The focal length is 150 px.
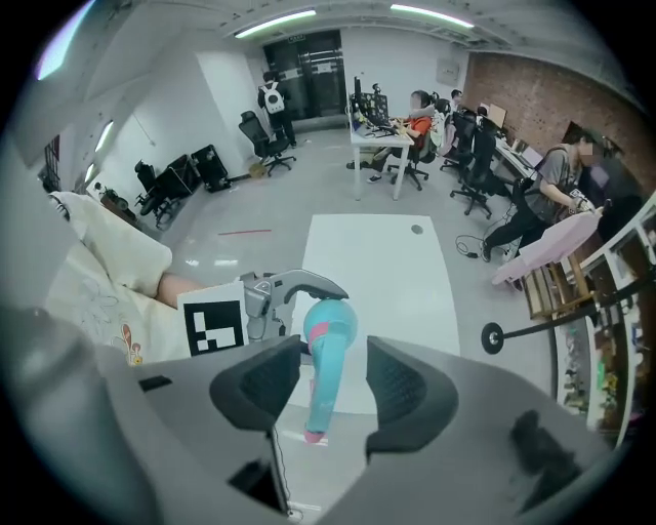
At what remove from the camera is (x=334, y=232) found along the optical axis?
71.3 cm

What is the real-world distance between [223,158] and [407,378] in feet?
12.172

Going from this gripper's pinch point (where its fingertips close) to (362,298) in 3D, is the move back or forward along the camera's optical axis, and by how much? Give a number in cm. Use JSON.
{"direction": "forward", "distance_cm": 44.4}

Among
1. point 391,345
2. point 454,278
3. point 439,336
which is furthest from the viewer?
point 454,278

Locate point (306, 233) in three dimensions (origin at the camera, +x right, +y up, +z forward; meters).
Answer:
(-0.294, 0.350, 1.782)

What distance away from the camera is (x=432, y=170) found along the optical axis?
2.174 metres

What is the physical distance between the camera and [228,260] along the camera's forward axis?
5.746 ft

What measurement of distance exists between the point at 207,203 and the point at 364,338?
3667mm

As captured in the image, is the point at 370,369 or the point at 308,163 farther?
the point at 308,163

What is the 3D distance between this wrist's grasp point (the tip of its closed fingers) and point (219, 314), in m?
0.098

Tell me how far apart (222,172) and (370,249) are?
3407 mm

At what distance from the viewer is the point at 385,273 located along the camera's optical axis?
58.6 cm

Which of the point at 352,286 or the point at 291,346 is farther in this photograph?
the point at 352,286

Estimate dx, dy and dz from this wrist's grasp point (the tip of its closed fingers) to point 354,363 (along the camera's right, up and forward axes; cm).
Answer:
(7.8, -27.3, 34.2)

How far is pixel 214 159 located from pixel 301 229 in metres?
2.442

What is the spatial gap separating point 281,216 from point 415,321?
77.34 inches

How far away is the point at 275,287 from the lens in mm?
184

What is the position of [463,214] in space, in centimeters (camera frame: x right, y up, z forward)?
(175.0, 64.3, 164.3)

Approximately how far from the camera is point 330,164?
8.228 ft

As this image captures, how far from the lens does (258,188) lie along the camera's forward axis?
8.052 ft

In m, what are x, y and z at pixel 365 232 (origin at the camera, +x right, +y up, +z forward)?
(0.153, 0.142, 0.693)

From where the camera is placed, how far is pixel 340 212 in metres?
1.871

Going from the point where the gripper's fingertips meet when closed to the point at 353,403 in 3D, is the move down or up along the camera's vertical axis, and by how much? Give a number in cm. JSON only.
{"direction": "down", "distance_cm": 39.0}

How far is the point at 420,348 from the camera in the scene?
77mm

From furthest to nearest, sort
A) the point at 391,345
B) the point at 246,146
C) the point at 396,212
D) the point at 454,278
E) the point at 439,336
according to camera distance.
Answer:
the point at 246,146 > the point at 396,212 > the point at 454,278 > the point at 439,336 > the point at 391,345

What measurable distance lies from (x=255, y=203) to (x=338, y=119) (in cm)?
361.7

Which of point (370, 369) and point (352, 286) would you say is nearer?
point (370, 369)
